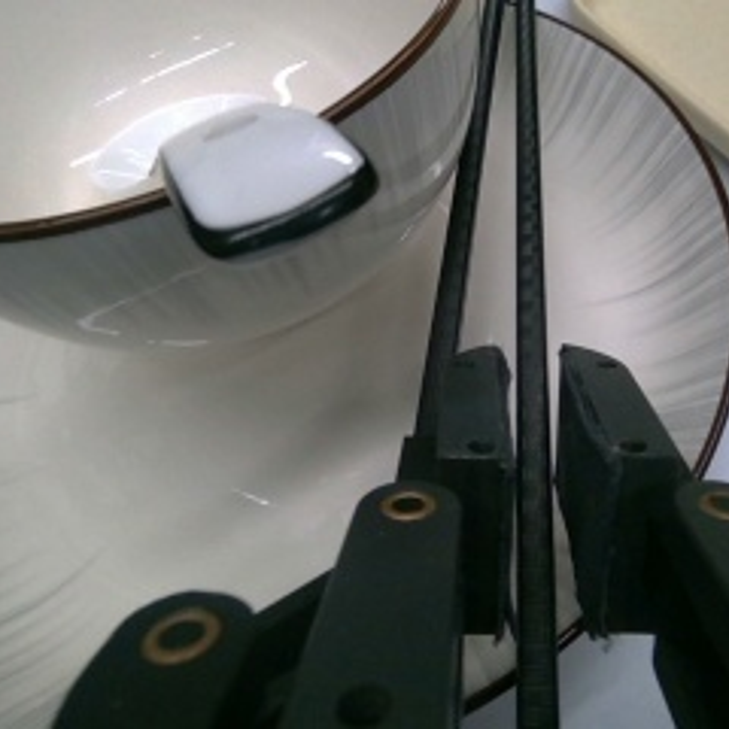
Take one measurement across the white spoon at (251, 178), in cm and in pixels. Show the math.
Actual span ~ 1.6 cm
Edges: (180, 211), (343, 138)
Span in the image = sqrt((343 - 180)**2 + (211 - 138)**2) = 179 px
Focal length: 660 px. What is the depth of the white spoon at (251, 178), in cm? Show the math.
Depth = focal length * actual span / span in the image = 660 * 1.6 / 179 = 5.9 cm
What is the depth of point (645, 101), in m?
0.14
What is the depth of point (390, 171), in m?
0.10
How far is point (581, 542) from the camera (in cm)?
8.3
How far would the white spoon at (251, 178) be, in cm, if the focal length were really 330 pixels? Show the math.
Depth = focal length * actual span / span in the image = 330 * 1.6 / 179 = 2.9 cm
